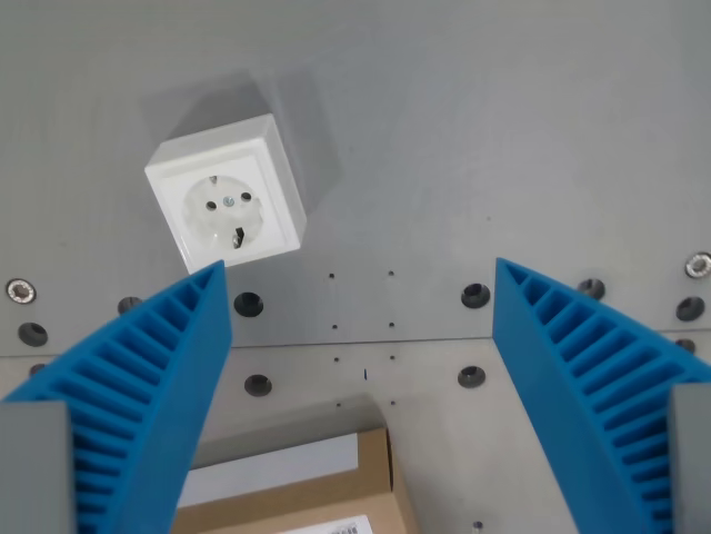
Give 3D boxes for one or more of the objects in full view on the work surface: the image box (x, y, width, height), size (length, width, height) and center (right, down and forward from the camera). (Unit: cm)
1. white power socket: [146, 115, 161, 158], [6.3, 6.1, 5.1], [-6.4, -4.1, 35.4] cm

